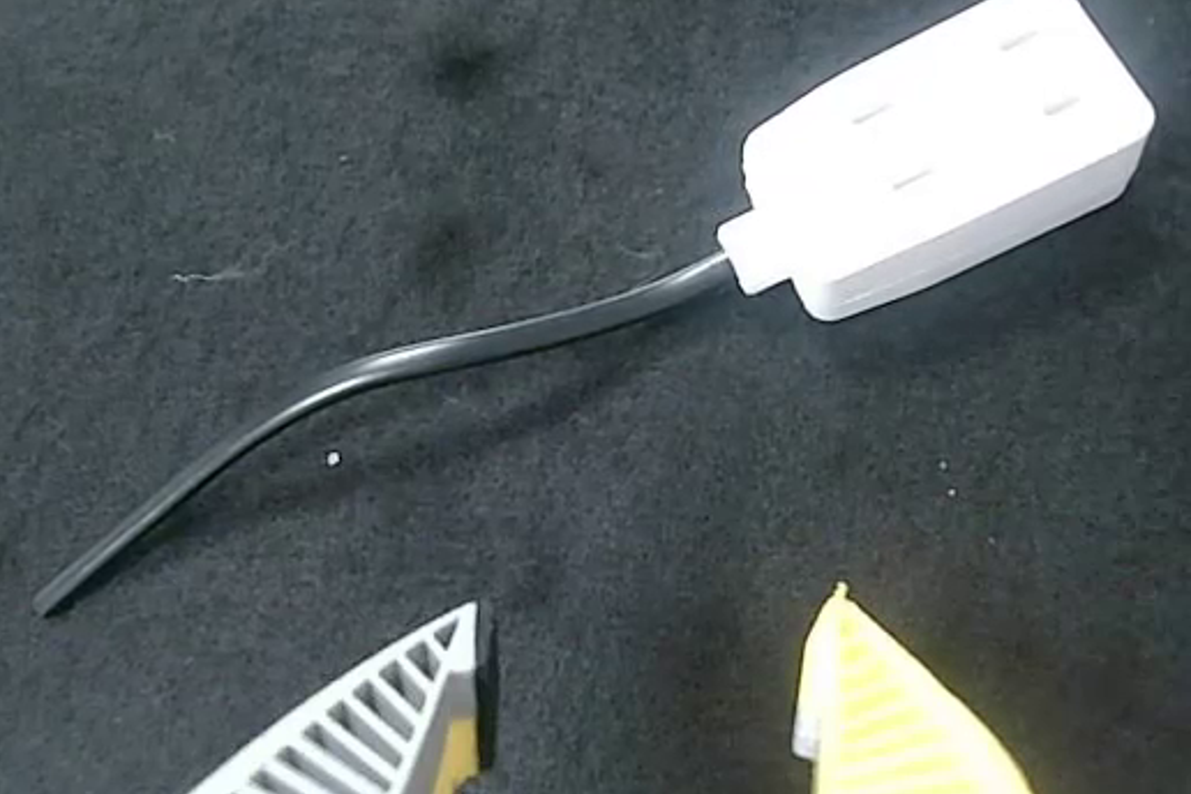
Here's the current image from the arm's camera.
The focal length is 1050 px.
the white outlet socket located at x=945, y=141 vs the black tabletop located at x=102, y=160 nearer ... white outlet socket
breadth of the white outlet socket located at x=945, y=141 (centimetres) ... 3.3
